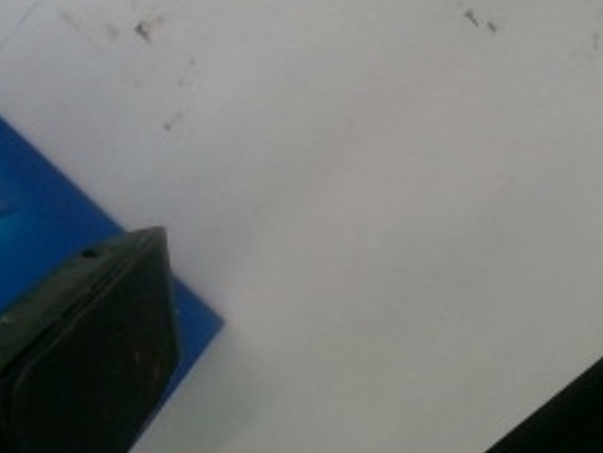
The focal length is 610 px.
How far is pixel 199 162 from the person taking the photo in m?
0.277

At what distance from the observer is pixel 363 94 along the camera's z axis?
0.262 meters

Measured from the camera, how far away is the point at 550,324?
0.279 m

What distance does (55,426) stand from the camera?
7.0 cm

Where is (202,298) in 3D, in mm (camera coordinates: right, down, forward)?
(-44, 33, 293)

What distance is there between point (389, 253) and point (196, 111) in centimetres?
10.5

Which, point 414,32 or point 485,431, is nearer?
point 414,32

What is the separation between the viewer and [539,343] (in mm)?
282

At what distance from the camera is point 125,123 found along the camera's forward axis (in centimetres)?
27.7

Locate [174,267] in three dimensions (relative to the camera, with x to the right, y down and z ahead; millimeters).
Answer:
(-57, 19, 291)

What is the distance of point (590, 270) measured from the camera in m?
0.270

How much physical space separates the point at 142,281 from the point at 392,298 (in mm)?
207

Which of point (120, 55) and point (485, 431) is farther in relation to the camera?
point (485, 431)

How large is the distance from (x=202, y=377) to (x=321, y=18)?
0.575 ft

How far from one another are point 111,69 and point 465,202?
0.536 ft

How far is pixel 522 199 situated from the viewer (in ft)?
0.871

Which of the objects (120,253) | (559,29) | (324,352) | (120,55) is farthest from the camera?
(324,352)

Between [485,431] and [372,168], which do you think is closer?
[372,168]

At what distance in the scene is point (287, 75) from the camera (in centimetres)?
26.4

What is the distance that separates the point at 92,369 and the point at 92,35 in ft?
0.739

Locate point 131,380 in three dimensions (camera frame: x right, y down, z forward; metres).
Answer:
(-0.022, 0.021, 0.086)

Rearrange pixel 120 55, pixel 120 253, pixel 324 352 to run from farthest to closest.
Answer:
pixel 324 352
pixel 120 55
pixel 120 253

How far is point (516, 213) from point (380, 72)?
88 millimetres
